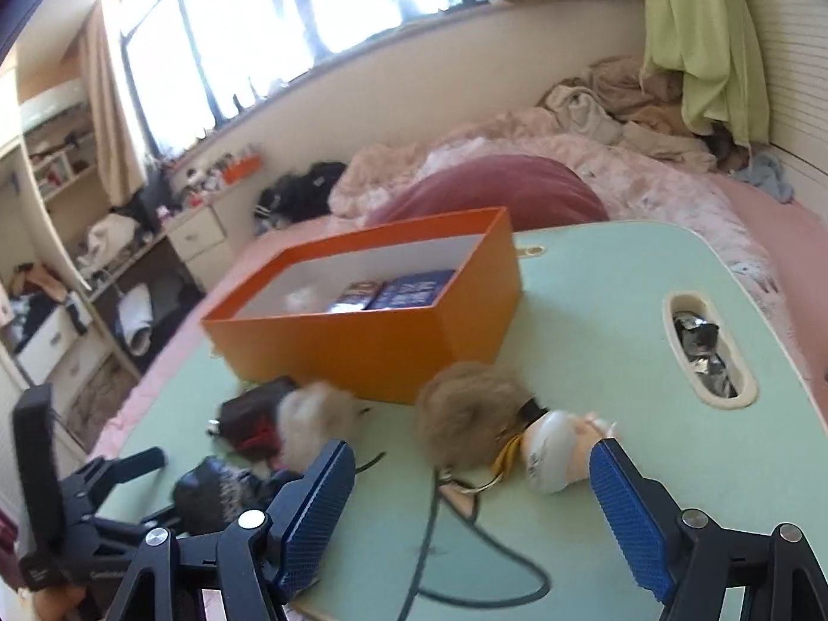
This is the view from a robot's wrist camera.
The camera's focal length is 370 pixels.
For the brown fluffy ball @ [466, 413], the width is 0.05 metres.
Of the pair the brown fluffy ball @ [466, 413] and the orange box @ [383, 353], the one farther out is the orange box.
